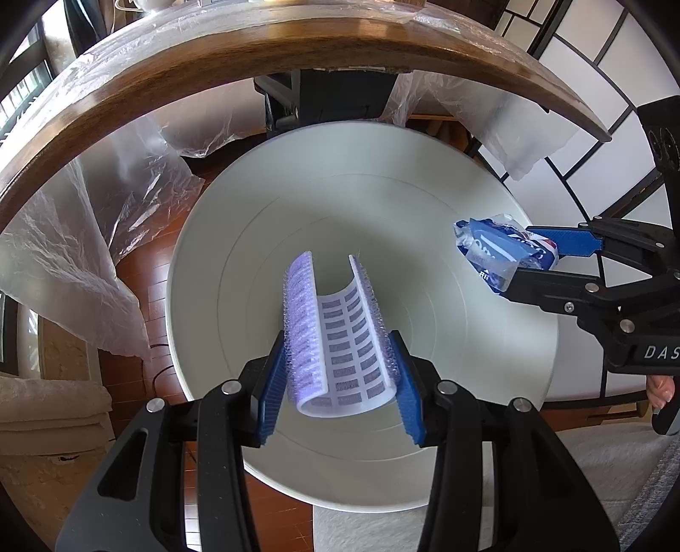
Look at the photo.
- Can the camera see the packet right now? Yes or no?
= Yes
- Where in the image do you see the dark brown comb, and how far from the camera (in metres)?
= No dark brown comb visible
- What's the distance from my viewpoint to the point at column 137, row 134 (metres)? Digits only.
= 0.380
